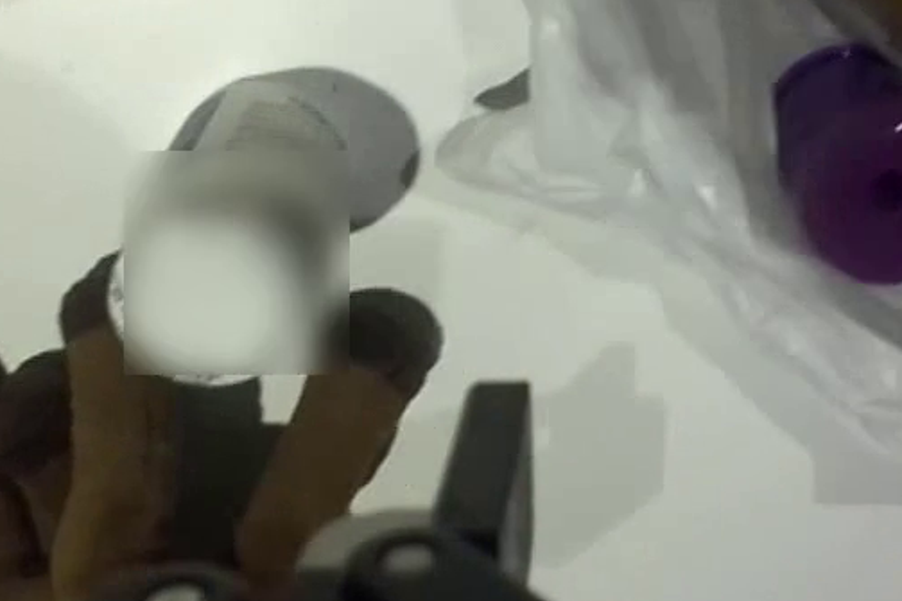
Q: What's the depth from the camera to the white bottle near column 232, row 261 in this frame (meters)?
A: approx. 0.272 meters
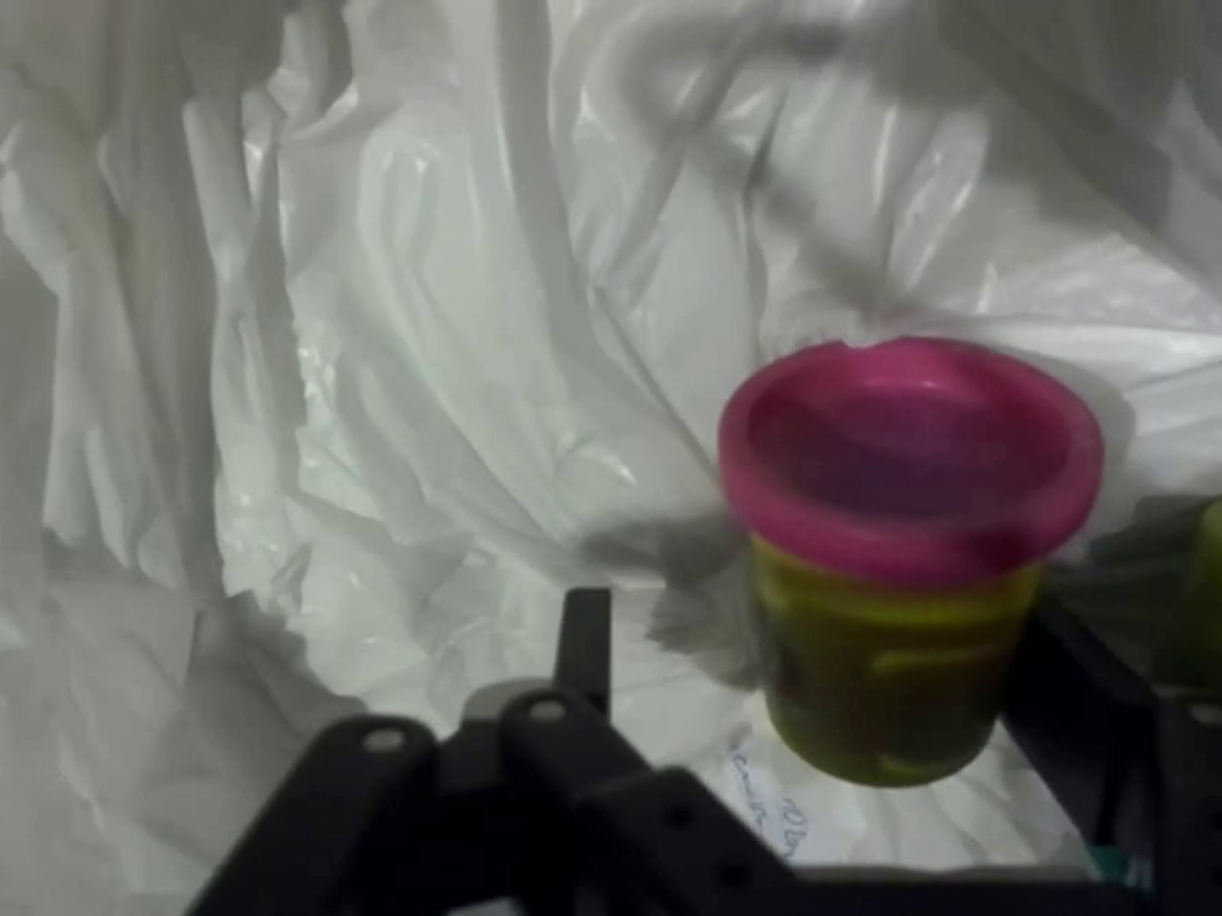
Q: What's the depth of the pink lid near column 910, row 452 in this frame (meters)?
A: approx. 0.145 meters
